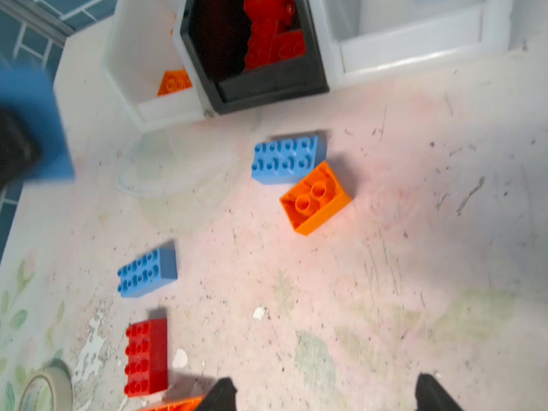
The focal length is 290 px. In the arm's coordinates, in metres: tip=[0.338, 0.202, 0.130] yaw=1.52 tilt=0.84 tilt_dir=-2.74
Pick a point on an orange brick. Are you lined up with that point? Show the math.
Orange brick: at (317, 197)
Where the gripper would land if it went straight down: (394, 349)
Error right in the image ~ -0.047 m
Error up in the image ~ 0.103 m
Image right, in the arm's axes = (cos(yaw), sin(yaw)) = (cos(1.52), sin(1.52)) = (0.051, 0.999)
Image up, in the arm's axes = (-sin(yaw), cos(yaw)) = (-0.999, 0.051)
Move = error right * image right + error up * image up = -0.047 * (0.051, 0.999) + 0.103 * (-0.999, 0.051) = (-0.105, -0.042) m
Goal = tip + move = (0.338, 0.202) + (-0.105, -0.042) = (0.233, 0.160) m
Distance to move = sqrt((-0.105)**2 + (-0.042)**2) = 0.113 m
Lined up (within 0.02 m)? 0.113 >= 0.02, so no
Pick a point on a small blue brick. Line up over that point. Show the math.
Small blue brick: at (289, 158)
Where the gripper would land if it went straight down: (394, 349)
Error right in the image ~ -0.072 m
Error up in the image ~ 0.138 m
Image right, in the arm's axes = (cos(yaw), sin(yaw)) = (cos(1.52), sin(1.52)) = (0.051, 0.999)
Image up, in the arm's axes = (-sin(yaw), cos(yaw)) = (-0.999, 0.051)
Move = error right * image right + error up * image up = -0.072 * (0.051, 0.999) + 0.138 * (-0.999, 0.051) = (-0.142, -0.065) m
Goal = tip + move = (0.338, 0.202) + (-0.142, -0.065) = (0.196, 0.137) m
Distance to move = sqrt((-0.142)**2 + (-0.065)**2) = 0.156 m
Already lined up (within 0.02 m)? 0.156 >= 0.02, so no
